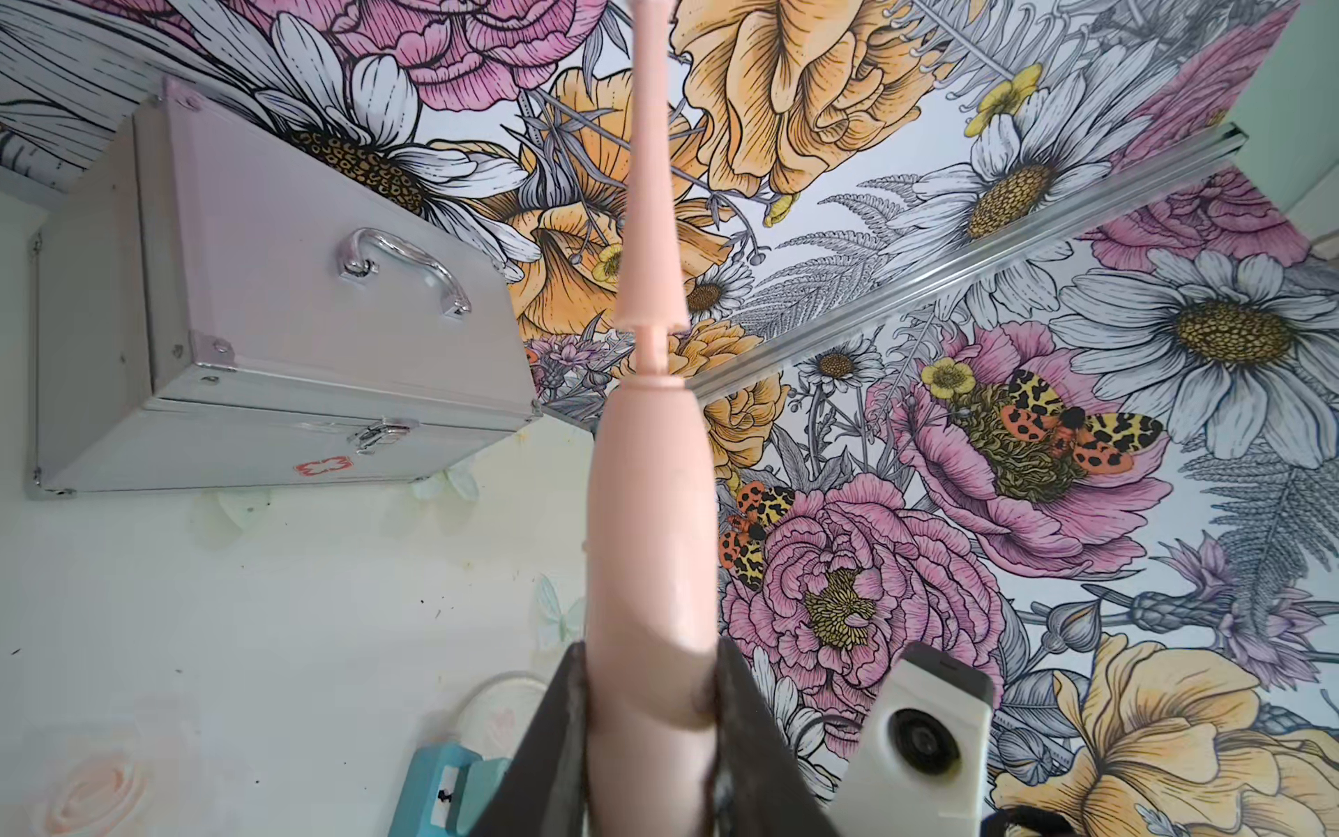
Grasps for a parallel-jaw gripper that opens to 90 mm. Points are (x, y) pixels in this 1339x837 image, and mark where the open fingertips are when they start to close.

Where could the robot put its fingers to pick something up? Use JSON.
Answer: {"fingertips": [[391, 228], [400, 273]]}

